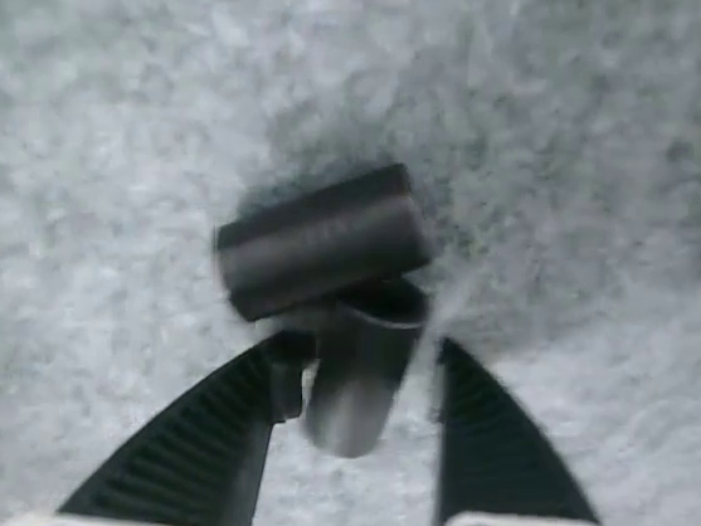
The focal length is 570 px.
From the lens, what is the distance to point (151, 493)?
85 millimetres

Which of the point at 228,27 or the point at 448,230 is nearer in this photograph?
the point at 228,27

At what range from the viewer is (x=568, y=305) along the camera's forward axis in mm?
123

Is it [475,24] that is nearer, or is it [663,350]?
[475,24]

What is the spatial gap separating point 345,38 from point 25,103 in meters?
0.06

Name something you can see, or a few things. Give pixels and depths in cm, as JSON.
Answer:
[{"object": "black sleeve", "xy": [355, 359], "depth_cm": 11.5}]

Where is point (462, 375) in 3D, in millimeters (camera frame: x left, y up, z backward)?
(-22, -22, -113)

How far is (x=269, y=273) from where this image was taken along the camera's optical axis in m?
0.11

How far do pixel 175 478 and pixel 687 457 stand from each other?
125 millimetres

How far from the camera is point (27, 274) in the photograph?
119 mm

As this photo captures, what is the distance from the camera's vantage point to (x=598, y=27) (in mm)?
94

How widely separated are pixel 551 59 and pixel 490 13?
0.01m

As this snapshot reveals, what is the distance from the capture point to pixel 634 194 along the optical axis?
0.11 m

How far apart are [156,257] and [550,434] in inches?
4.01

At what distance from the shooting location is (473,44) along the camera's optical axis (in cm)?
9.5

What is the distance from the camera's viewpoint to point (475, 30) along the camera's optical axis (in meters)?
0.09

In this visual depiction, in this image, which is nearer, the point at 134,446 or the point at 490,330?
the point at 134,446

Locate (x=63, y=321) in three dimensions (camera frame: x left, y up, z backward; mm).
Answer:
(64, -13, -126)
